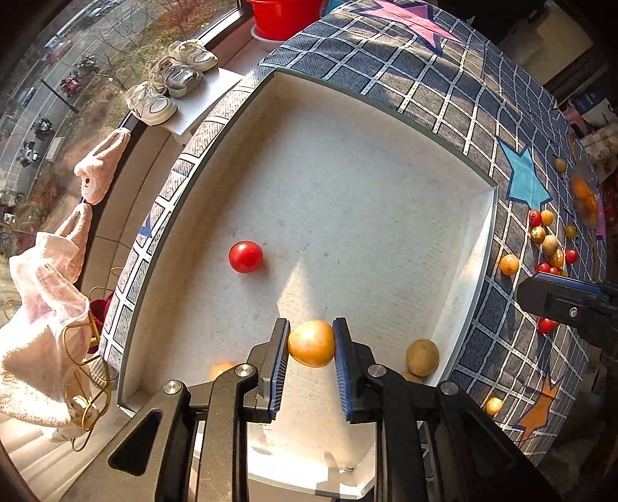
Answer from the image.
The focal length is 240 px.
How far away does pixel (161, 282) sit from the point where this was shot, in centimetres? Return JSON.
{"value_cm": 13.7}
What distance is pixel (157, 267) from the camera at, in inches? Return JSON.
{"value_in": 5.1}
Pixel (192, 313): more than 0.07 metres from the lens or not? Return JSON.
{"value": true}
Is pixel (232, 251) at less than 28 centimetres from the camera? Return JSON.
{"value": true}
